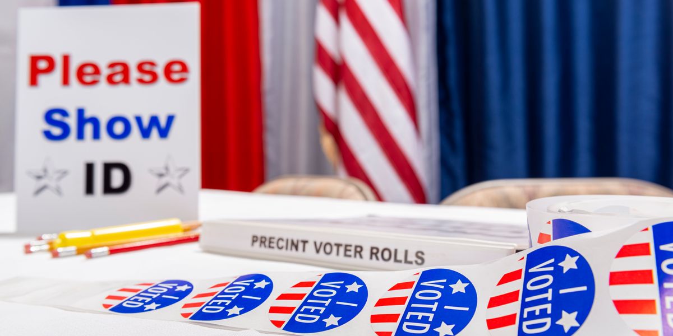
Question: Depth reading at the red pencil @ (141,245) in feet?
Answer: 2.7 ft, roughly.

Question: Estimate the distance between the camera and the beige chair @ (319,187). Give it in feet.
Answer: 5.7 ft from the camera.

